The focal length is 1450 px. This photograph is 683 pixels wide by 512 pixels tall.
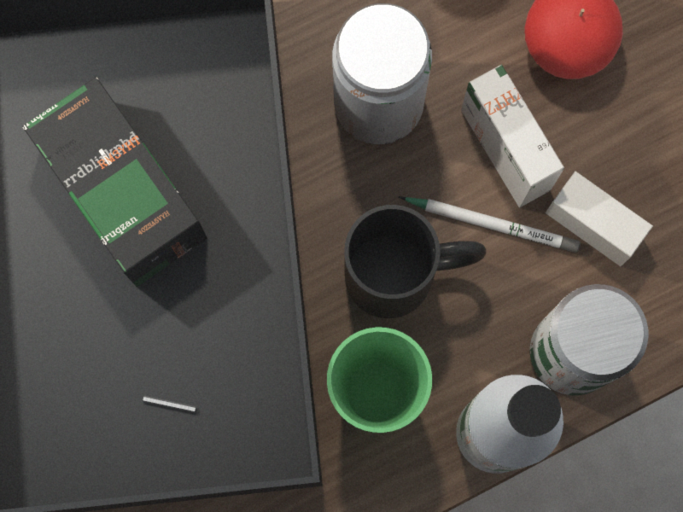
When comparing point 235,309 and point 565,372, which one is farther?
point 235,309

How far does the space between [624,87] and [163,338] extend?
1.334 feet

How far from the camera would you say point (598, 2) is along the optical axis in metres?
1.076

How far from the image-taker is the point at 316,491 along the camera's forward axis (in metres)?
1.077

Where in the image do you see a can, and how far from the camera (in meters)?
(589,340), 0.974 meters

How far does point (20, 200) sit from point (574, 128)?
43.2 centimetres

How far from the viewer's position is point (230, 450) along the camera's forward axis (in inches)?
42.51

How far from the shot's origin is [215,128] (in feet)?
3.688

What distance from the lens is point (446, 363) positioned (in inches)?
43.06

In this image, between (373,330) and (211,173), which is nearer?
(373,330)

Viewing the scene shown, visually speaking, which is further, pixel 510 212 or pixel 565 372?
pixel 510 212

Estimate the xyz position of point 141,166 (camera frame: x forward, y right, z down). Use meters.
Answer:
(1.051, -0.145, -0.065)

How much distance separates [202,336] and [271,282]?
6.6 cm

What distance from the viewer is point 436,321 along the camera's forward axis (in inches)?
43.29

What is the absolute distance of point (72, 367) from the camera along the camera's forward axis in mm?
1091

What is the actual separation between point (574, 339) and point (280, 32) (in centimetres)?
35.1

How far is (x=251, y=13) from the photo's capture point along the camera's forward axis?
3.743 ft

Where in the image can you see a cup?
(379, 380)

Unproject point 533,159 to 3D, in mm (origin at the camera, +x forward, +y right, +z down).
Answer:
(1045, 138, -70)
